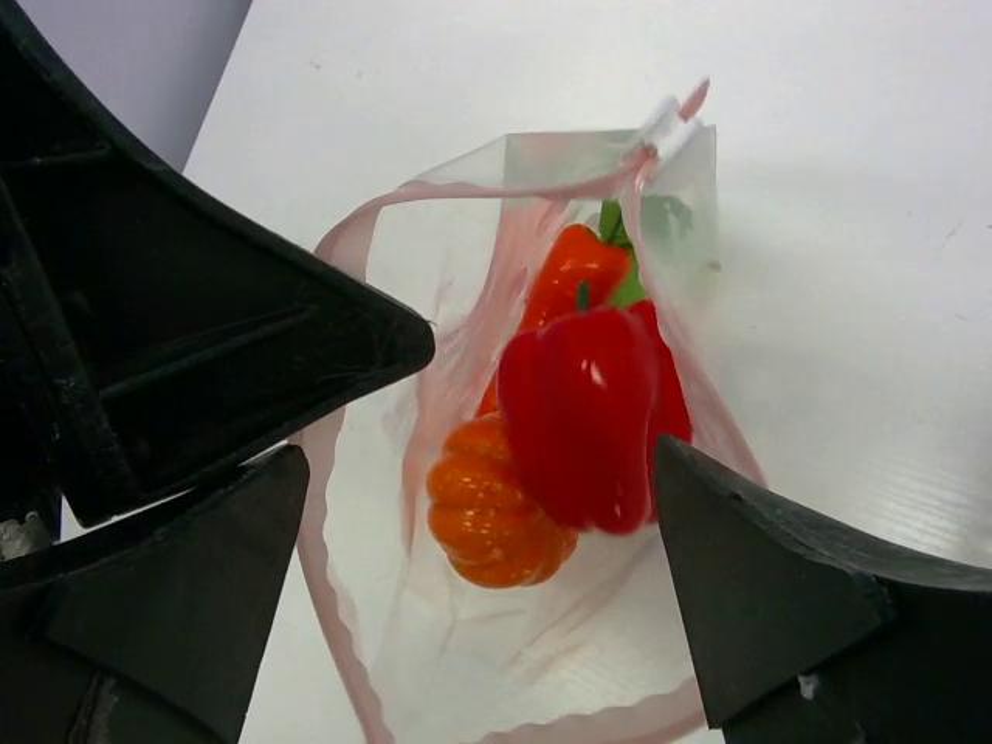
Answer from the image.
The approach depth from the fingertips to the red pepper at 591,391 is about 5.6 centimeters.
